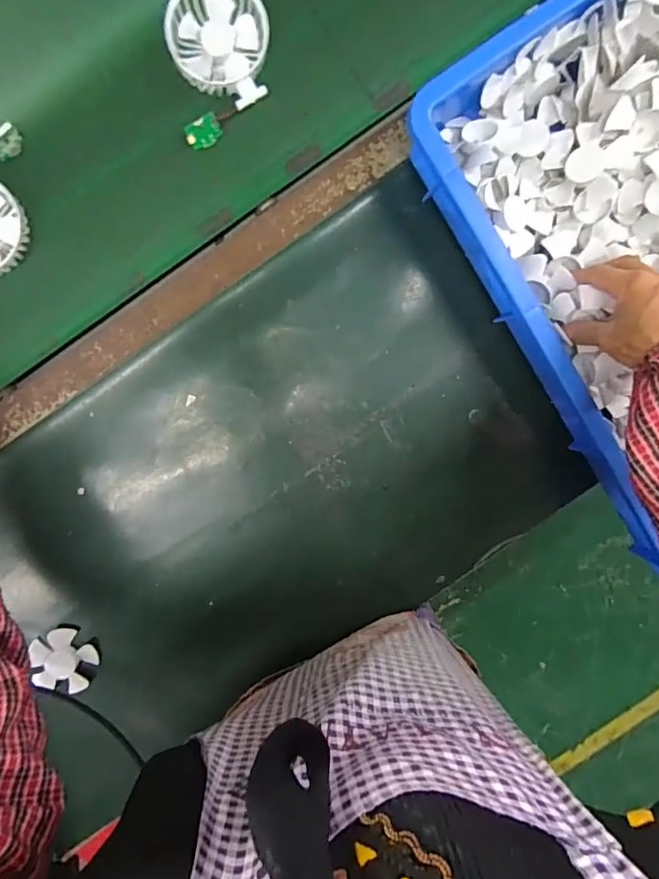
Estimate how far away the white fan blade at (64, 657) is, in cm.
54.1
